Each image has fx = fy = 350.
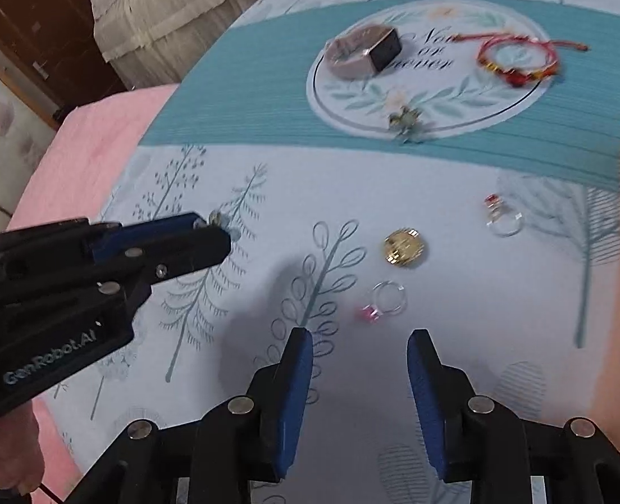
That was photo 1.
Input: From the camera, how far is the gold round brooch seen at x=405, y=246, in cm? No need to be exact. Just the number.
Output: 17
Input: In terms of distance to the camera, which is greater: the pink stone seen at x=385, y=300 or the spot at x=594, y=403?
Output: pink stone seen at x=385, y=300
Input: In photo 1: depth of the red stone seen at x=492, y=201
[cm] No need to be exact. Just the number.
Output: 15
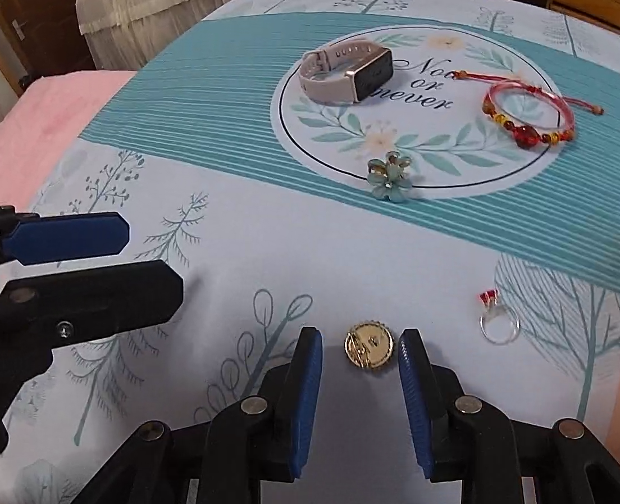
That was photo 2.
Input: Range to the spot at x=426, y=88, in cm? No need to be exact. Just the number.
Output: 20
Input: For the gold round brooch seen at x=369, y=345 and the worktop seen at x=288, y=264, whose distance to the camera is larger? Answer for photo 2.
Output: worktop
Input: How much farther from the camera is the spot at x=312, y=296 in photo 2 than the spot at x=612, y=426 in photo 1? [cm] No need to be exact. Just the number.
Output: 8
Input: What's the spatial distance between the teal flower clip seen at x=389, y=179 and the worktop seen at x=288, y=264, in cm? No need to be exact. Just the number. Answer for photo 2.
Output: 6
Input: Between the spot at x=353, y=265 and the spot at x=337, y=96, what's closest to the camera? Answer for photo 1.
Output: spot at x=353, y=265
